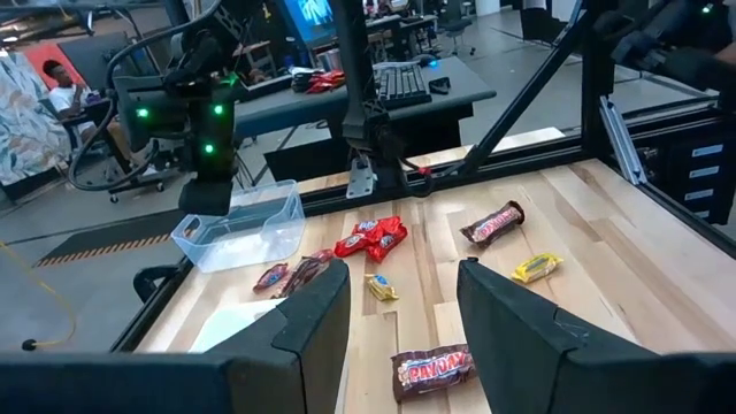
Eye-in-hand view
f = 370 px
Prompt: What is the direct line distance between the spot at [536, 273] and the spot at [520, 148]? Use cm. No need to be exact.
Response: Approximately 34 centimetres.

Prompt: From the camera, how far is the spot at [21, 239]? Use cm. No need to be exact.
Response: Approximately 354 centimetres.

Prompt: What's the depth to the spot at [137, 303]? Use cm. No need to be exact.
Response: Approximately 215 centimetres.

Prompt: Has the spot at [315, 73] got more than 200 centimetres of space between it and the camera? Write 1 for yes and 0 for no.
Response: 0

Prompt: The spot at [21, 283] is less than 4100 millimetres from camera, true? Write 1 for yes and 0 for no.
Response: 1

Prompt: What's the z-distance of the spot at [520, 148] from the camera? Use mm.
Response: Approximately 694 millimetres.

